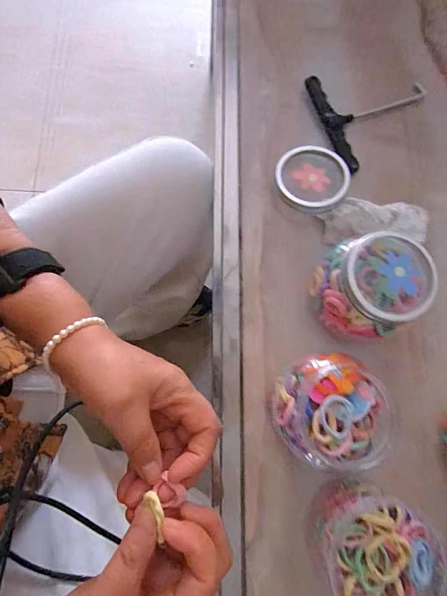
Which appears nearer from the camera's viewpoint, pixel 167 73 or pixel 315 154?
pixel 315 154

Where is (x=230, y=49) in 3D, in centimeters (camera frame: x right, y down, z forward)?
(0.8, -28.3, 39.3)

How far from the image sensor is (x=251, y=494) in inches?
11.36

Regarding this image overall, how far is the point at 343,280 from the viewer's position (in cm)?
27.2

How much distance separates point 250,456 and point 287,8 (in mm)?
610

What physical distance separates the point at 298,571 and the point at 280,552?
0.02 meters

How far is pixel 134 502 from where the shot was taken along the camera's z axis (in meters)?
0.21

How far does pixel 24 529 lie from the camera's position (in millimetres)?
338

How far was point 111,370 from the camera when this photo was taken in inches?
8.40

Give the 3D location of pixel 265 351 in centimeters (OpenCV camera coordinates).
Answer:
(3.8, 4.8, 31.3)

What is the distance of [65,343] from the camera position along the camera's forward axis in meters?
0.22

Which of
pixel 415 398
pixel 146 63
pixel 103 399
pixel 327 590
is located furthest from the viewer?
pixel 146 63

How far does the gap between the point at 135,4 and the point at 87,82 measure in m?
0.31

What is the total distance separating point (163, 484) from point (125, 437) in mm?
41

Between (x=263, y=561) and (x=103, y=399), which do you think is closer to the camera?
(x=103, y=399)

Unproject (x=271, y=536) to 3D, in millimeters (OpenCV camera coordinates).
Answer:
(38, 188, 273)

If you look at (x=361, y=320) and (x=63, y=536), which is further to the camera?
(x=63, y=536)

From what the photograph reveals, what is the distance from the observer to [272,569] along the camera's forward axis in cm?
27.0

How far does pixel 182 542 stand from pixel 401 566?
15.5 cm

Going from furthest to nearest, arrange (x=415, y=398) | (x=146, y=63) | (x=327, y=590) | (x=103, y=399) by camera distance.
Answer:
(x=146, y=63), (x=415, y=398), (x=327, y=590), (x=103, y=399)

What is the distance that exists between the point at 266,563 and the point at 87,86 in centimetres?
107.0

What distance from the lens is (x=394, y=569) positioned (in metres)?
0.23

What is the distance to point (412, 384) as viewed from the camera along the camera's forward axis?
0.33 m
